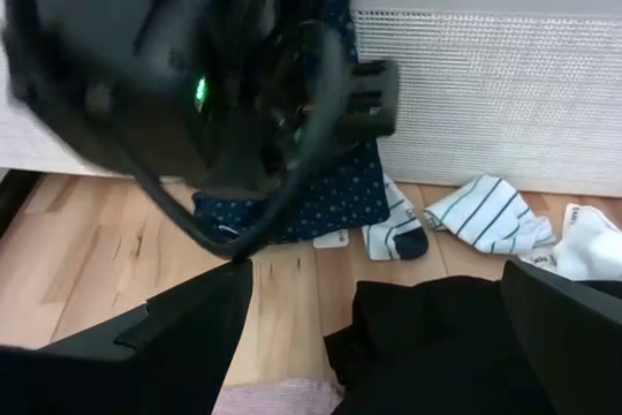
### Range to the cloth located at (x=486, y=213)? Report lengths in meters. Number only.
0.361

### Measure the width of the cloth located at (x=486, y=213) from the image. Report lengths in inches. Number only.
4.0

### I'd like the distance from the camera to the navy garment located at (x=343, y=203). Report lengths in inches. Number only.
13.7

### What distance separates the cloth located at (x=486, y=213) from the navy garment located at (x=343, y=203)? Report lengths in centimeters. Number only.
13.9

